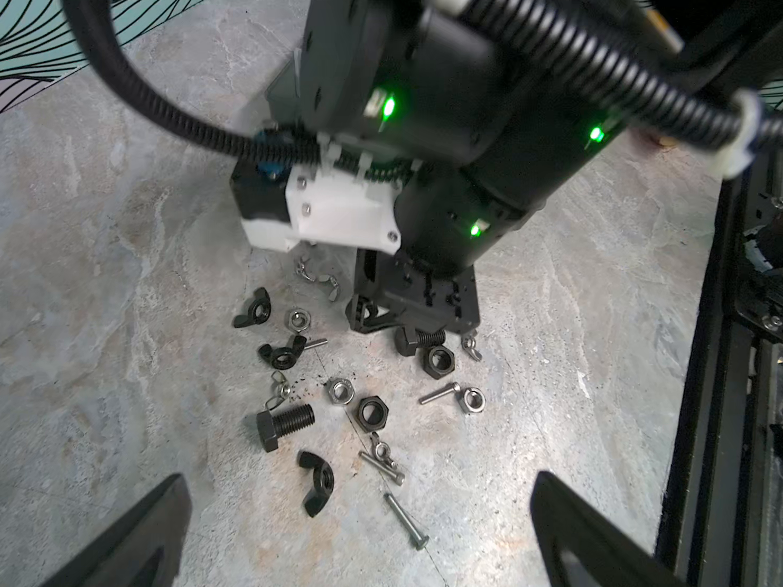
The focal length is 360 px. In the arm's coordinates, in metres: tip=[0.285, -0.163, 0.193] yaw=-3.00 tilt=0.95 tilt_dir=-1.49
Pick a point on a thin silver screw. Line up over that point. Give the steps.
Thin silver screw: pixel (405, 520)
Going straight down, the gripper lands at: (342, 481)
Gap right in the image ≈ 0.045 m
Gap up in the image ≈ -0.024 m
Image right, in the arm's axes = (cos(yaw), sin(yaw)) = (cos(-3.00), sin(-3.00)) = (-0.990, -0.141)
Image up, in the arm's axes = (-sin(yaw), cos(yaw)) = (0.141, -0.990)
Move = gap right × image right + gap up × image up = 0.045 × (-0.990, -0.141) + (-0.024) × (0.141, -0.990) = (-0.048, 0.017) m
New position = tip + move = (0.285, -0.163) + (-0.048, 0.017) = (0.237, -0.146) m
Distance to move = √((-0.048)² + 0.017²) = 0.051 m
Already lined up (within 0.02 m)? 0.051 ≥ 0.02, so no
